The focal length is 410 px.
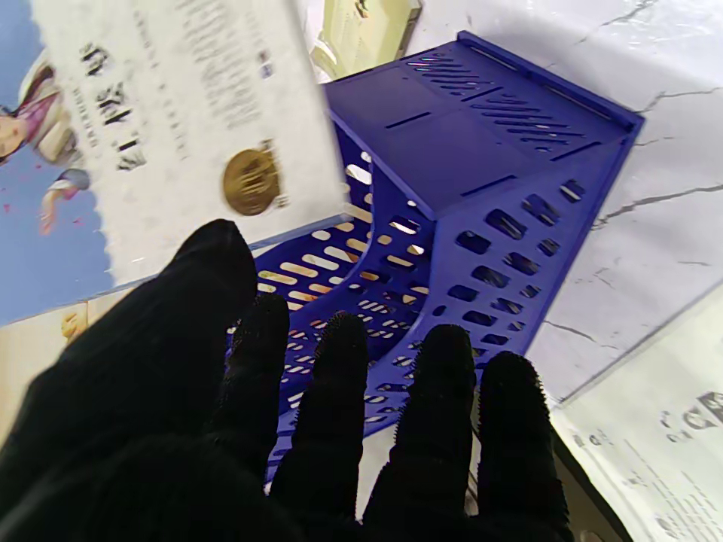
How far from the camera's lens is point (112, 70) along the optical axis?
0.166m

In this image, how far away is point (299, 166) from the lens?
0.161 meters

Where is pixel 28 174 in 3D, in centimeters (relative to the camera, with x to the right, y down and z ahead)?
(-15.6, -4.6, 17.8)

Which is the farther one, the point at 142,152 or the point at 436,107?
the point at 436,107

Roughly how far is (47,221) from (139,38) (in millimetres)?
94

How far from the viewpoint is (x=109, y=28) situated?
0.536 feet

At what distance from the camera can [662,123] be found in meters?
0.226

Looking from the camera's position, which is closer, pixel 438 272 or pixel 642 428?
pixel 438 272

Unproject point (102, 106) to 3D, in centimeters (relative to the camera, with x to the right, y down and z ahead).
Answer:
(-11.2, -7.1, 16.9)

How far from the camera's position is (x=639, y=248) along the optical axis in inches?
10.40

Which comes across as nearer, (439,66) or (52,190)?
(52,190)

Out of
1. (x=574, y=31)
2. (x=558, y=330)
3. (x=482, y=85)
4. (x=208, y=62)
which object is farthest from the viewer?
(x=558, y=330)

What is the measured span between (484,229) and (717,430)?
18.3 centimetres

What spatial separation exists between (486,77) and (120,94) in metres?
0.227

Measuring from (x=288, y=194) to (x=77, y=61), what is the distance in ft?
0.363

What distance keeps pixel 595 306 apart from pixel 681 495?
0.463ft

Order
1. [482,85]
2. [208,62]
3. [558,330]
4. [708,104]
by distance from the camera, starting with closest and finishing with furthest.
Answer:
[208,62] < [708,104] < [482,85] < [558,330]

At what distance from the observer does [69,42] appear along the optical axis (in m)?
0.166

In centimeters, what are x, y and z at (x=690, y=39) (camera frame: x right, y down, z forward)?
(14.6, -10.3, 20.2)

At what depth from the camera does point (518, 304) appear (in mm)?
336

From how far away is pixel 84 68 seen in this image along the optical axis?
167mm

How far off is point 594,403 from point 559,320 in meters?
0.072

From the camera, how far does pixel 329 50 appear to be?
540mm
